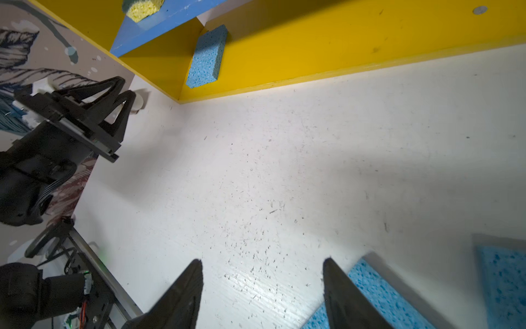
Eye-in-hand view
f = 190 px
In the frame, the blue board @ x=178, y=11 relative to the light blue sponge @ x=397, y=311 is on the left.
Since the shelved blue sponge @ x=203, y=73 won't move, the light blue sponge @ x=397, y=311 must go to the left in the image to meet it.
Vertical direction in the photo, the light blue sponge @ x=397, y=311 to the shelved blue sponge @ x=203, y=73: up.
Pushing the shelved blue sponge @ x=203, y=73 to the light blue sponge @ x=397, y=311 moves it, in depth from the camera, closer
